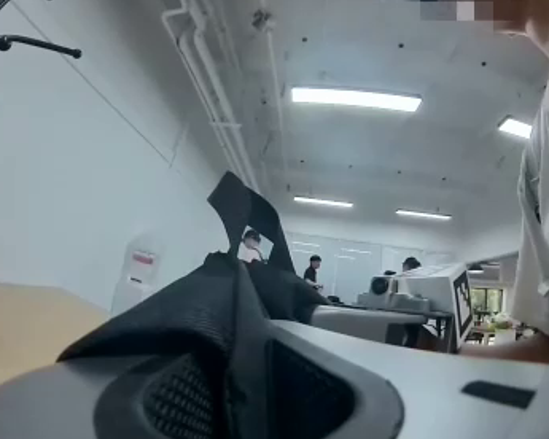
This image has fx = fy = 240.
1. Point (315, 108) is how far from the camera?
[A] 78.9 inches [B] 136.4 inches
B
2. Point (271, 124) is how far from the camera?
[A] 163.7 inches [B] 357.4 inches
A
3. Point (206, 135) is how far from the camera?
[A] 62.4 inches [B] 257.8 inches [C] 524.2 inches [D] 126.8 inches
D
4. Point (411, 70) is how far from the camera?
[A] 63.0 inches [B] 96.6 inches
B
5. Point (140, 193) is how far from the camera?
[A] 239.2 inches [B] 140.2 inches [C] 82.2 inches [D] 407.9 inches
C
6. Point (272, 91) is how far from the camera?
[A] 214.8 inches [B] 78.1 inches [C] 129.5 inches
C
